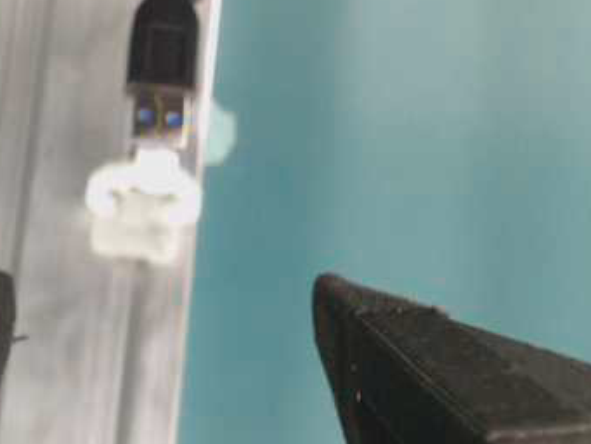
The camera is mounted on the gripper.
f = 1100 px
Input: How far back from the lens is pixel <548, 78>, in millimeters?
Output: Roughly 322 mm.
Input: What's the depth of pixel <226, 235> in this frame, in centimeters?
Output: Roughly 29.1 cm.
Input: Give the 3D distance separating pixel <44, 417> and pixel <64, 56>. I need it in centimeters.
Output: Roughly 8.8 cm.
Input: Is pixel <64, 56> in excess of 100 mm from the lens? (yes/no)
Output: Yes.
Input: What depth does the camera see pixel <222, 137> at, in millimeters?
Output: Roughly 297 mm.
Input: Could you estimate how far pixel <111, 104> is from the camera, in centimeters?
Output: Roughly 26.8 cm.
